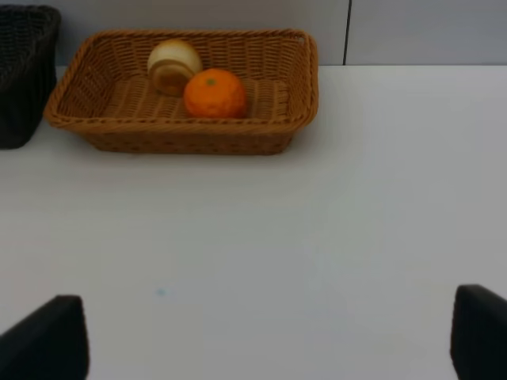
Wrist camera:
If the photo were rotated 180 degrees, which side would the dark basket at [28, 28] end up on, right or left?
Right
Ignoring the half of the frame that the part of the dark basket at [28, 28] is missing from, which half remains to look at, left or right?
Left
